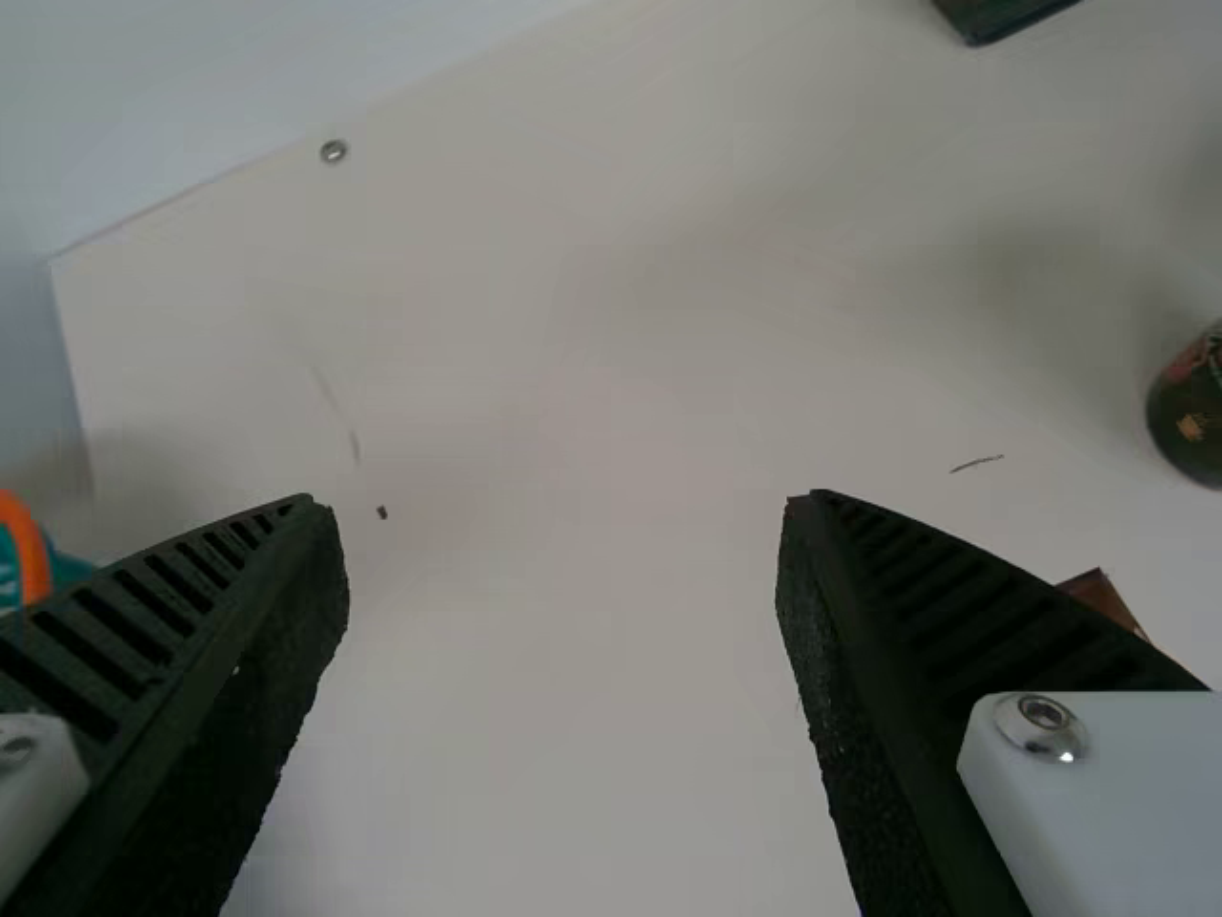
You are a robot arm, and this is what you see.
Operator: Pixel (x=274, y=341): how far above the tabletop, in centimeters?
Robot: 0 cm
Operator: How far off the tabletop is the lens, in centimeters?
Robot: 31 cm
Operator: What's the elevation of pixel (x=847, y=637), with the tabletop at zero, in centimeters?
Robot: 22 cm
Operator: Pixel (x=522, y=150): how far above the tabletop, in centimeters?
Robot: 0 cm
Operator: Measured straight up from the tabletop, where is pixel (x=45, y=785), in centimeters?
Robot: 25 cm
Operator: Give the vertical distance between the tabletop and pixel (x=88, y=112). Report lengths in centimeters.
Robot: 6 cm
